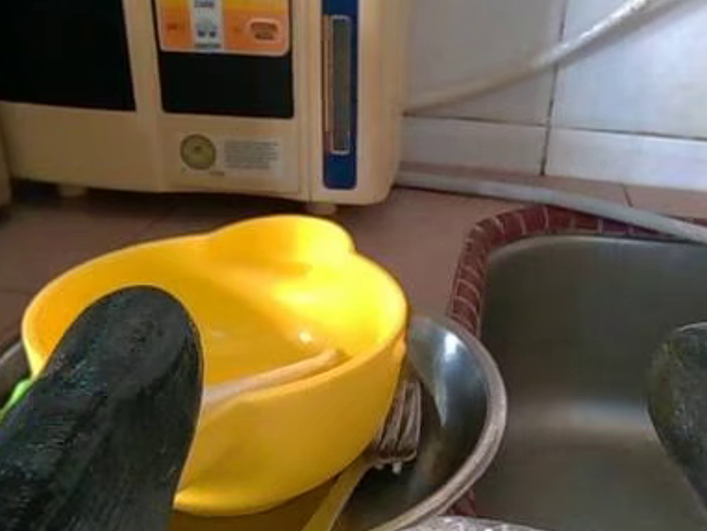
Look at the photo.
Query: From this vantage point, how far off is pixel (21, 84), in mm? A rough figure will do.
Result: 417
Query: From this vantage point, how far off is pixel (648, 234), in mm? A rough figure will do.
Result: 467
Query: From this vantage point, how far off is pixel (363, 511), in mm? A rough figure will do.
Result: 194
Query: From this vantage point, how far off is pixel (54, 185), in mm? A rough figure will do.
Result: 461
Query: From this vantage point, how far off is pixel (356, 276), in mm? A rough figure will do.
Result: 253
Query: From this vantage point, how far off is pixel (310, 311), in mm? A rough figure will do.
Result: 271
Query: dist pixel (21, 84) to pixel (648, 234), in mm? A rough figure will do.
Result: 380
